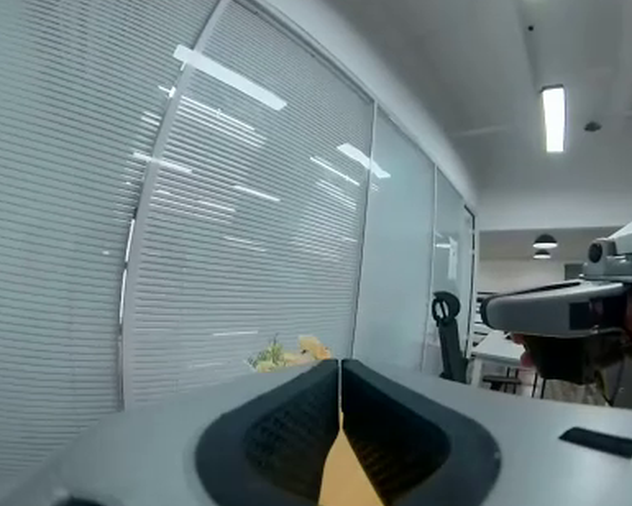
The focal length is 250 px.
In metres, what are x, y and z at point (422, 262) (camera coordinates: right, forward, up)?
(0.913, 2.008, -0.084)

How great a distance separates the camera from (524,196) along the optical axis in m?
3.14

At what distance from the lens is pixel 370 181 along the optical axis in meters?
1.46

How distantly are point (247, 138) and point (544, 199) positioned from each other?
4360 mm

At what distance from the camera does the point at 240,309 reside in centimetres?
93.0

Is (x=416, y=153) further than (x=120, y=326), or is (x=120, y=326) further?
(x=416, y=153)

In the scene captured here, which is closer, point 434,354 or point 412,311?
point 412,311

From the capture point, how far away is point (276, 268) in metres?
1.03

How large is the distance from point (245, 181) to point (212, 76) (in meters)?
0.43

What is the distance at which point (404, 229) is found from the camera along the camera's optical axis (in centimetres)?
176.4

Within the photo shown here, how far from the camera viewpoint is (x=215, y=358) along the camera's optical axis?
859mm

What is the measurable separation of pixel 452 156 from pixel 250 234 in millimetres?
2791

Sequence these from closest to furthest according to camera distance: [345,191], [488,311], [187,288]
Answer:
[488,311] < [187,288] < [345,191]

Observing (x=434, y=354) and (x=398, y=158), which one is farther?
(x=434, y=354)

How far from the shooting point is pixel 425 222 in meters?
2.05

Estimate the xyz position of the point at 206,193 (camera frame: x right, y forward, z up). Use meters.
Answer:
(-0.389, 0.827, 0.207)

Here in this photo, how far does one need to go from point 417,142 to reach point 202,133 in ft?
5.87

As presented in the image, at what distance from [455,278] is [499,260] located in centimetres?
453.3

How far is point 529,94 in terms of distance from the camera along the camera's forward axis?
6.559ft

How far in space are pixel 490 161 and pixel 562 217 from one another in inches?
59.64

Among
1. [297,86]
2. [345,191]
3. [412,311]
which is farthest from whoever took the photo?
[412,311]

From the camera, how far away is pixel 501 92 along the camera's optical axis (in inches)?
84.30

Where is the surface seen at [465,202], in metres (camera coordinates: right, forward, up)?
(2.074, 3.046, 0.688)
